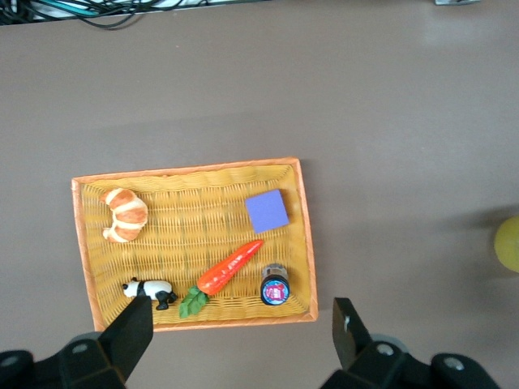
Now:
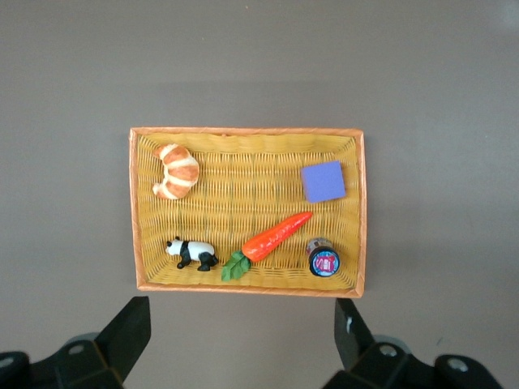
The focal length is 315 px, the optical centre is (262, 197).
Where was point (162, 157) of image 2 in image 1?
[108, 202]
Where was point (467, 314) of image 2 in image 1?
[425, 320]
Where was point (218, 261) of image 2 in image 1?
[177, 297]
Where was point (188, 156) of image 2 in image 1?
[134, 199]
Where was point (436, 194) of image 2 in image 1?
[382, 208]
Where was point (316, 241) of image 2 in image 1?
[269, 267]
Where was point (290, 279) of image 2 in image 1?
[248, 308]
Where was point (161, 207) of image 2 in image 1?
[114, 250]
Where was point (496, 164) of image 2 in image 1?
[435, 174]
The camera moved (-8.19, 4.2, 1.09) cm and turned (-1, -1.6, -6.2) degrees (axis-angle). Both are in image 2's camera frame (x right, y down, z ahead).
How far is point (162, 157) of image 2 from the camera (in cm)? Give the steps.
In image 1: (108, 202)
Lens distortion: small
Corrected for the turn = (108, 202) rotated by (1, 1.6, 6.2) degrees = (119, 181)
Shift in x = 119 - 162 = -43 px
Pixels from centre = 119 - 262 = -143 px
Depth = (focal length * move right - pixels from centre * move ahead) / shift = (315 * (-8.19) - (-143) * 1.09) / (-43) = (-2579.85 - (-155.87)) / (-43) = -2423.98 / (-43) = 56.4 cm
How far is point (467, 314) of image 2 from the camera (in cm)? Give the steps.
In image 1: (425, 320)
Lens distortion: small
Corrected for the turn = (425, 320) rotated by (1, 1.6, 6.2) degrees = (421, 333)
Shift in x = 421 - 467 = -46 px
Pixels from centre = 421 - 262 = 159 px
Depth = (focal length * move right - pixels from centre * move ahead) / shift = (315 * (-8.19) - 159 * 1.09) / (-46) = (-2579.85 - 173.31) / (-46) = -2753.16 / (-46) = 59.9 cm
